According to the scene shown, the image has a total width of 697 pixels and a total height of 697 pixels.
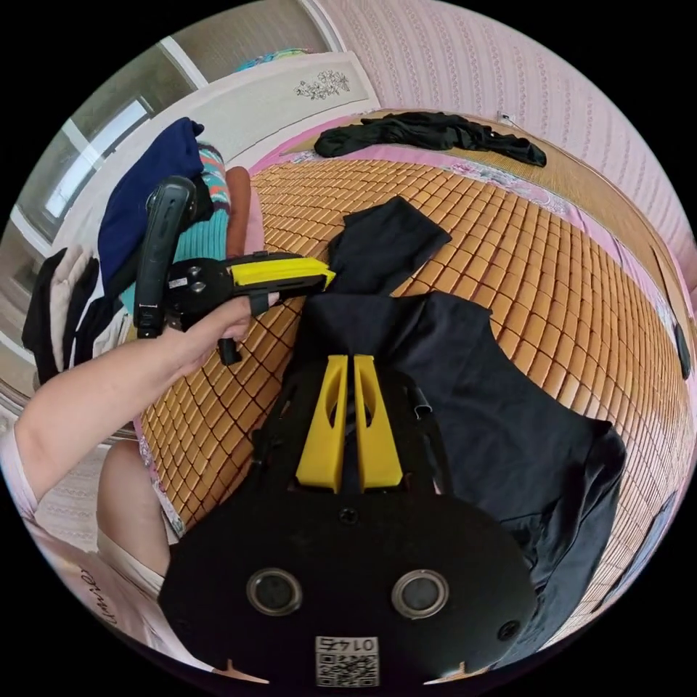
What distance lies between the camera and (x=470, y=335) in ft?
0.527

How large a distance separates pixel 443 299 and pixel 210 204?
0.926 feet

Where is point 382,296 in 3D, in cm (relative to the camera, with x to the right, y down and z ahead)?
(3.5, -6.0, 19.6)

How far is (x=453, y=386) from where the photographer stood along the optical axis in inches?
6.18

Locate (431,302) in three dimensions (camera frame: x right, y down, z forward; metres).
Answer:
(0.076, -0.049, 0.171)

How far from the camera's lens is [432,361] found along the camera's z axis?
16.2cm

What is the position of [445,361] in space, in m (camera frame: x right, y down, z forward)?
(0.083, 0.004, 0.161)

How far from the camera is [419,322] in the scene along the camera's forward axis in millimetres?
173

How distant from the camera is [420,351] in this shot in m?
0.164

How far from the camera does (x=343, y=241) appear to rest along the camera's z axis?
235 millimetres

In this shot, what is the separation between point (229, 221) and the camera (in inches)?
8.40

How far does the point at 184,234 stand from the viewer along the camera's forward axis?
0.523 ft

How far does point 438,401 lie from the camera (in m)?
0.158
